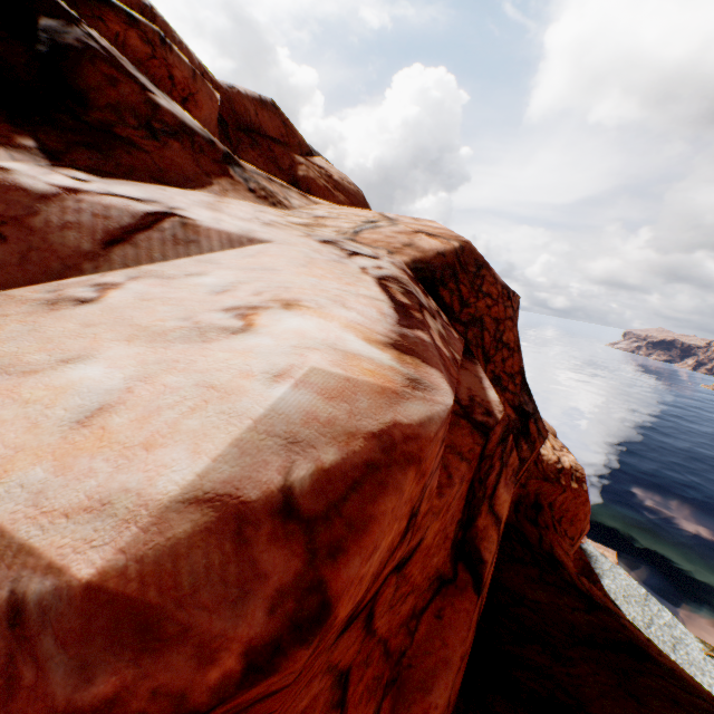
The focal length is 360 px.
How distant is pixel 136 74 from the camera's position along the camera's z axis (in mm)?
8242

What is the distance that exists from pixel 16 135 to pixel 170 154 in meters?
2.75

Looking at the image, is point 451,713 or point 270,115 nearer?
point 451,713

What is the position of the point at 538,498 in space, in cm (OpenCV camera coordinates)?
(700, 545, 1379)

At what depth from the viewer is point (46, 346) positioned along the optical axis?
10.6 ft

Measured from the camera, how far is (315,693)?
3492 millimetres

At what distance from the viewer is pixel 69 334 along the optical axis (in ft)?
11.2

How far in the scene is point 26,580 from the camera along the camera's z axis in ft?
5.48

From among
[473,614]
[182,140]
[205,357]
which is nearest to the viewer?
[205,357]

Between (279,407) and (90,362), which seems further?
(90,362)

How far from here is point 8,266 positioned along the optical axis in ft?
14.1

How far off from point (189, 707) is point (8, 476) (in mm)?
1572

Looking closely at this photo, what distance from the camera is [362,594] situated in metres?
2.51

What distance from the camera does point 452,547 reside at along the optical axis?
5645 mm

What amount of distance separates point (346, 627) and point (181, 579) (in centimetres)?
204

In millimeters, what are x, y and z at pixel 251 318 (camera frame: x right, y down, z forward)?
(-1058, -386, 3582)

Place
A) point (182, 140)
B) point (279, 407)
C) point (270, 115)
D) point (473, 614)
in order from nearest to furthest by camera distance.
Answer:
point (279, 407) < point (473, 614) < point (182, 140) < point (270, 115)

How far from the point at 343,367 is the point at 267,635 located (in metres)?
1.78

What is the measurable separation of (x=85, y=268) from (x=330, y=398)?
4.19 metres

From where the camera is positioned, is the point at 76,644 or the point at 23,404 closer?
the point at 76,644

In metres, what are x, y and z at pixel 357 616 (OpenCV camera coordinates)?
(0.01, 2.55, 3.51)

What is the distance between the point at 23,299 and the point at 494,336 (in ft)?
26.5

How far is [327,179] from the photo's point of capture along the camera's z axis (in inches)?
819
